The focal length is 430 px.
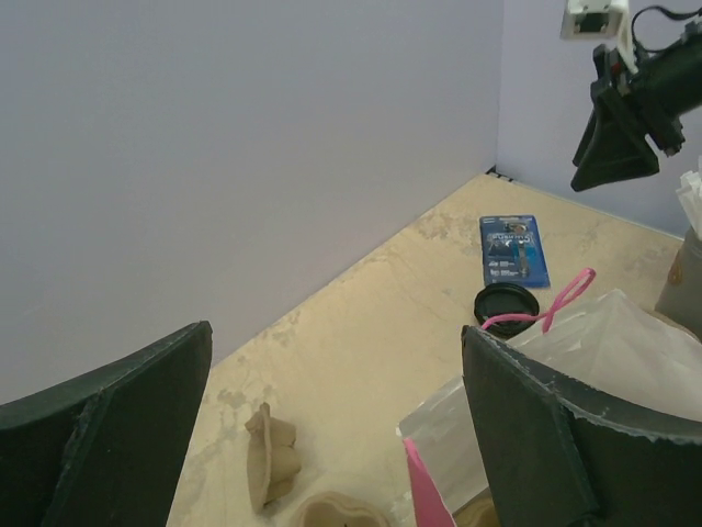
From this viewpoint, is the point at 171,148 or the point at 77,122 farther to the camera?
the point at 171,148

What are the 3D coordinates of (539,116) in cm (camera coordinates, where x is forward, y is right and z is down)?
(86.0, 36.7, -30.4)

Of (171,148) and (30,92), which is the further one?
(171,148)

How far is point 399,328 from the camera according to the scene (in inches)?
26.72

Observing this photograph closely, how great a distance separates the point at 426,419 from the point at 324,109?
18.97 inches

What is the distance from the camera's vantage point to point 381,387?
607 mm

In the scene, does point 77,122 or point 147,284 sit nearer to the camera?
point 77,122

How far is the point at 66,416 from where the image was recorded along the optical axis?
74 millimetres

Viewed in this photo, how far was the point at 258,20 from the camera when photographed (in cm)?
51.2

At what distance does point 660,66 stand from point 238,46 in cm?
43.5

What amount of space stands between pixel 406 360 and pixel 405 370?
0.017m

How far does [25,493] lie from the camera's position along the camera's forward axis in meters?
0.065

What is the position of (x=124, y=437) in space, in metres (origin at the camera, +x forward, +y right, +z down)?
(0.092, -0.051, 0.037)

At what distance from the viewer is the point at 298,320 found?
0.728m

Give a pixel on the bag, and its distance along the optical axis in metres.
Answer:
[625, 351], 0.342 metres

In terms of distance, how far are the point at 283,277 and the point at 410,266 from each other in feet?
0.761

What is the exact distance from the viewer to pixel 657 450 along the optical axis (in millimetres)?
54

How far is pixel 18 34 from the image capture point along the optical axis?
0.382 m
